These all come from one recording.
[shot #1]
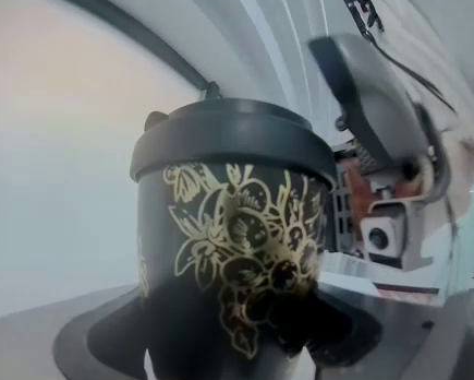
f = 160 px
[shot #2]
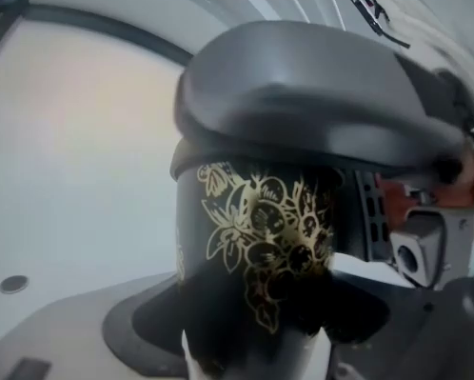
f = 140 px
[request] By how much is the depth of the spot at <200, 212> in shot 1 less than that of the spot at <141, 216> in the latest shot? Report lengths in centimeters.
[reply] 55.2
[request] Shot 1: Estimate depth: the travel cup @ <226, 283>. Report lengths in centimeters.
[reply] 6.4
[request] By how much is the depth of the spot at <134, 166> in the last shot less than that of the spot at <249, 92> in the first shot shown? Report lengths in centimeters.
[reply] 54.1
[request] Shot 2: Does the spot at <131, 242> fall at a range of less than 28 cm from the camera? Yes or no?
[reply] no
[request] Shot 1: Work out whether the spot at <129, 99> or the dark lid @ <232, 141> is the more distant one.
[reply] spot at <129, 99>
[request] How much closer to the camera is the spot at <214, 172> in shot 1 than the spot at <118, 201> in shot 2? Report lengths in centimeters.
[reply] 48.0
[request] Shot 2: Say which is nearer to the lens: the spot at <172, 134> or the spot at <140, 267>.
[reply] spot at <140, 267>
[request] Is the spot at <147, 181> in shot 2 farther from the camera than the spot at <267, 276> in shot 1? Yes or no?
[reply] yes
